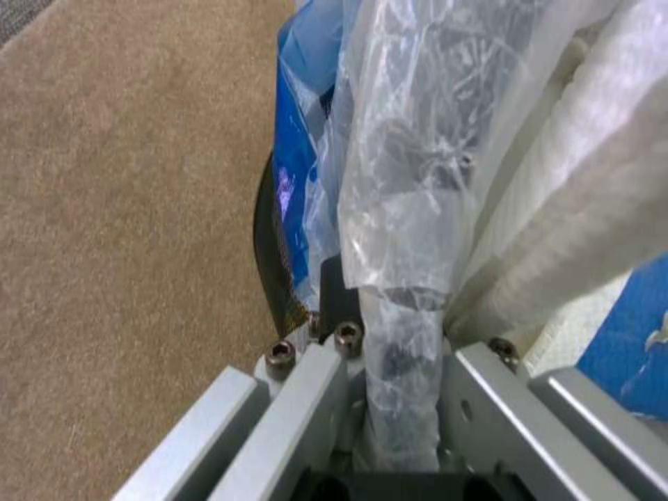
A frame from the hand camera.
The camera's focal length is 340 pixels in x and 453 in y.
depth of the point at (108, 56)
(Unit: metres)
Roughly 0.40 m from the viewpoint.
I want to know how far the point at (497, 372) is from the point at (108, 56). (Unit: metres)
It's about 0.48 m.
How far off is the point at (615, 426) from whoever took this picture (metres)?
Roughly 0.07 m from the viewpoint.
In terms of depth, which comes first from the camera: the point at (497, 372) or the point at (61, 68)?
The point at (497, 372) is closer to the camera.
